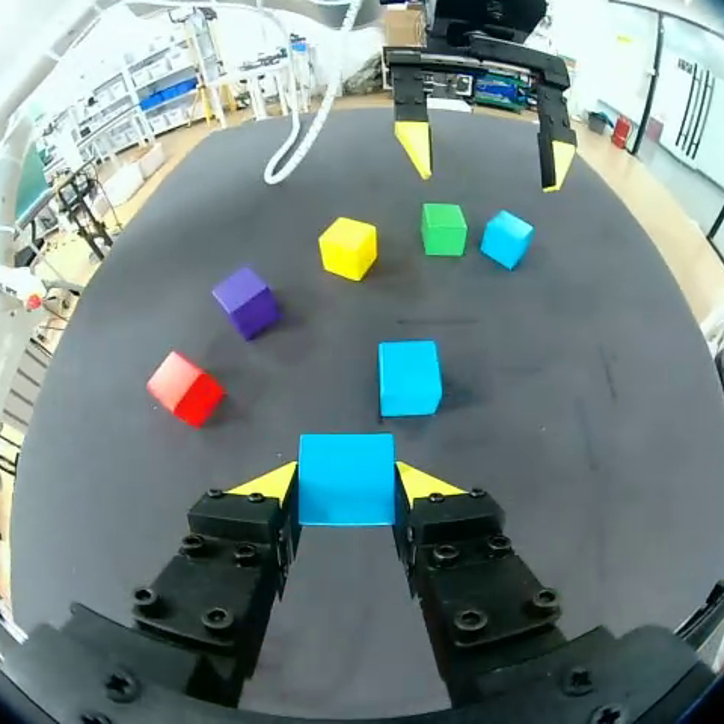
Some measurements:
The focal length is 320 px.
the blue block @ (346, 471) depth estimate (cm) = 9
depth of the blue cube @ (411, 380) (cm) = 15
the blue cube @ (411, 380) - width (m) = 0.03
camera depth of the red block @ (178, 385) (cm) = 16
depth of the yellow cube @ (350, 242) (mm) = 207
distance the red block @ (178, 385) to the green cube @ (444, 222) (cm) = 21
